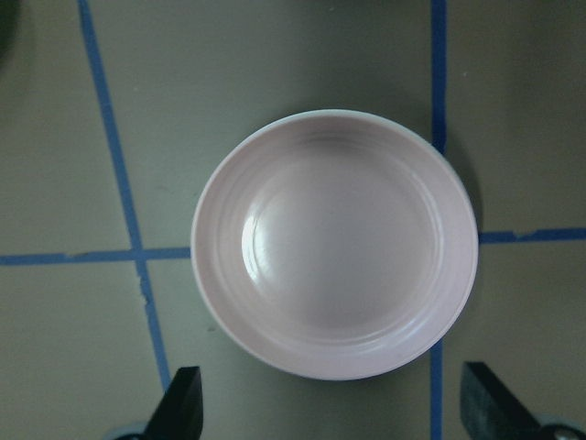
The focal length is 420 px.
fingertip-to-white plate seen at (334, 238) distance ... 6.9 inches
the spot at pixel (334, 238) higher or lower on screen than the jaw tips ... higher
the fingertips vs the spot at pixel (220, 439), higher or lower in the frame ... higher
